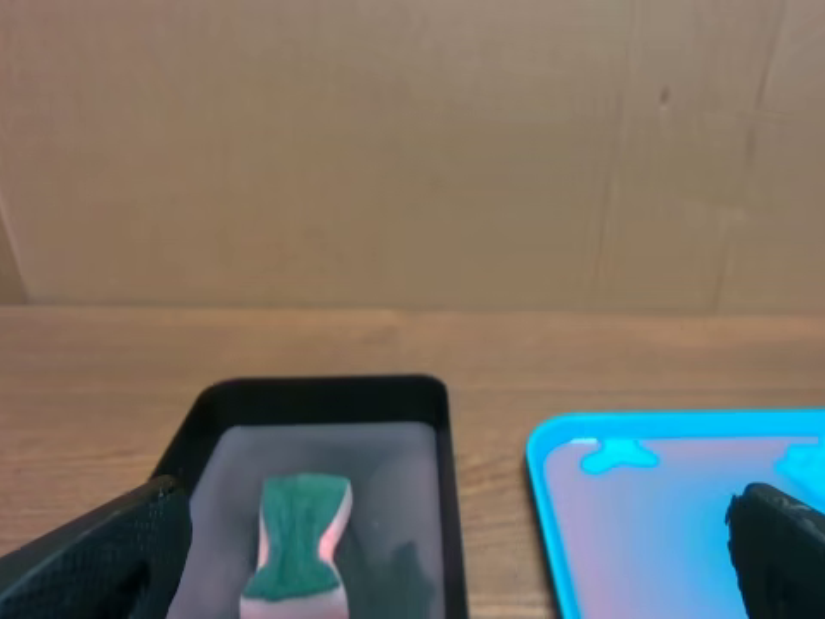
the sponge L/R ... left
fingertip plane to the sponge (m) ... 0.122
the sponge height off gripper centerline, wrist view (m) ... down 0.182
